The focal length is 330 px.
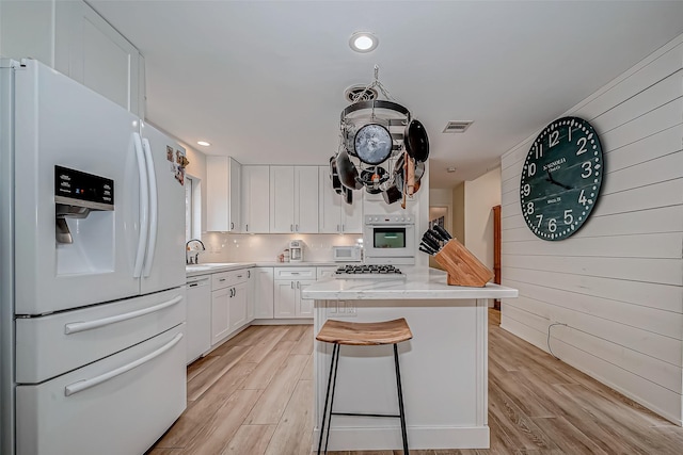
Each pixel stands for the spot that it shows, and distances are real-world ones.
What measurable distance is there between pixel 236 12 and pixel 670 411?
348 cm

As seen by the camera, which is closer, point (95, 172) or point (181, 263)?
point (95, 172)

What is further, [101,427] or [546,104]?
[546,104]

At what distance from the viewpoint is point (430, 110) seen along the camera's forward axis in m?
2.98

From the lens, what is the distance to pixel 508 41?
1972mm

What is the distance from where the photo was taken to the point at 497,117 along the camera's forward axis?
3.14 meters

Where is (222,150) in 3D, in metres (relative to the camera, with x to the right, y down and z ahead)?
(-1.53, -0.99, 4.25)

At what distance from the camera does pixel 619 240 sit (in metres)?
2.47

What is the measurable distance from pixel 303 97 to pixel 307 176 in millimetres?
2304

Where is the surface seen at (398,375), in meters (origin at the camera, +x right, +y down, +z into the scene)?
(0.26, 0.67, 1.48)

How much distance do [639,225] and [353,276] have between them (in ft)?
6.66

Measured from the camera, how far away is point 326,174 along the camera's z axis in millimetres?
4965

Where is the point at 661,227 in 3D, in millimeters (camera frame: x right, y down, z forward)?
(2072, 0, 2139)

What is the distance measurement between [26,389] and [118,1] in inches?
69.7

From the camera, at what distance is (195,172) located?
13.7ft

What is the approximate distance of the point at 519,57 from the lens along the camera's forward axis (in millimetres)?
2141

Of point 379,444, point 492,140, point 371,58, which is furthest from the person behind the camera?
point 492,140

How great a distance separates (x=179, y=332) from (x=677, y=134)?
3.33m

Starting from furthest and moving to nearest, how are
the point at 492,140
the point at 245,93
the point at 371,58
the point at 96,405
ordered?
the point at 492,140
the point at 245,93
the point at 371,58
the point at 96,405

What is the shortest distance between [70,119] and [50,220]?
1.35ft

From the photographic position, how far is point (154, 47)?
2014mm

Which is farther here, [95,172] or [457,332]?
[457,332]

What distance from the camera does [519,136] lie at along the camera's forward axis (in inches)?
145
